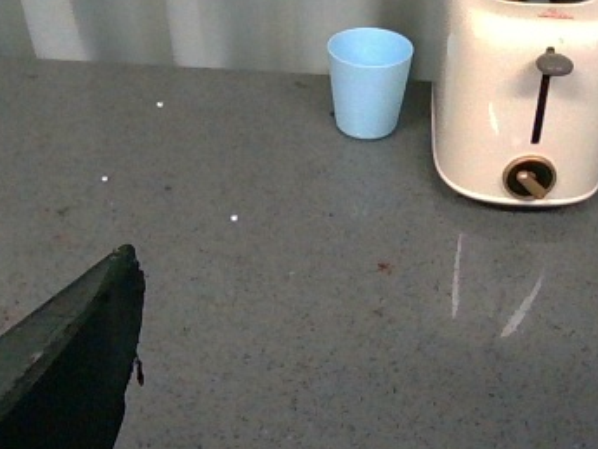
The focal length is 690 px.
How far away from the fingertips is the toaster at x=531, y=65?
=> 39.9 cm
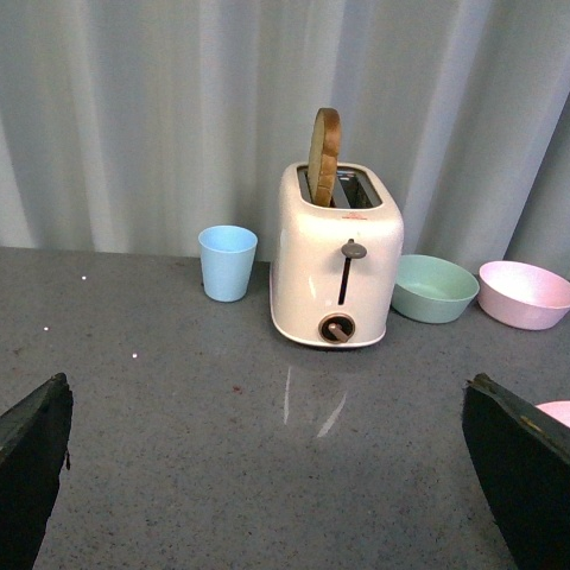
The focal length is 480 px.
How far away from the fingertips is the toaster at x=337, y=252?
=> 39.9 cm
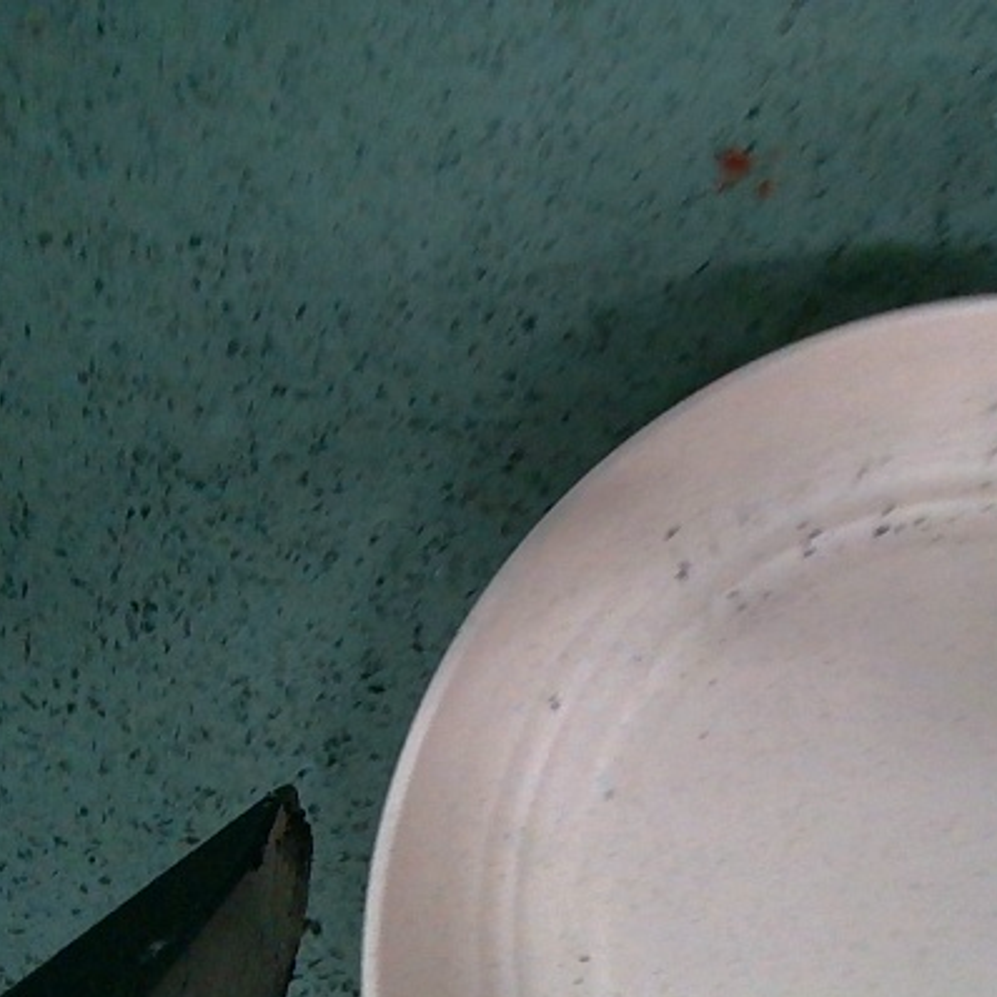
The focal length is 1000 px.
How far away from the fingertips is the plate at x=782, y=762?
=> 8.9 cm
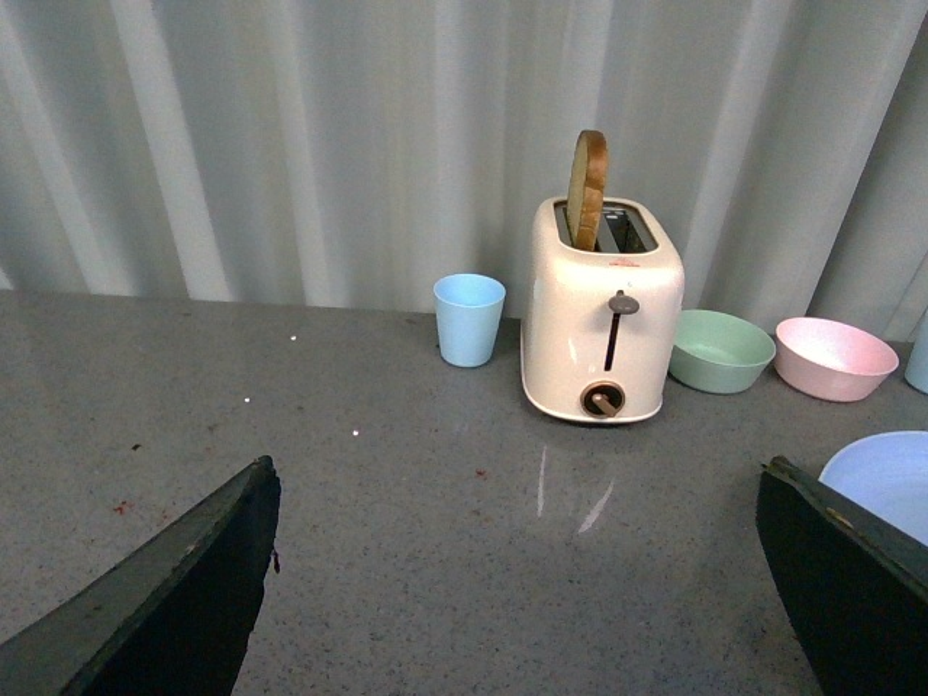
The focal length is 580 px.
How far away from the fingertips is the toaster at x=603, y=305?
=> 39.8 cm
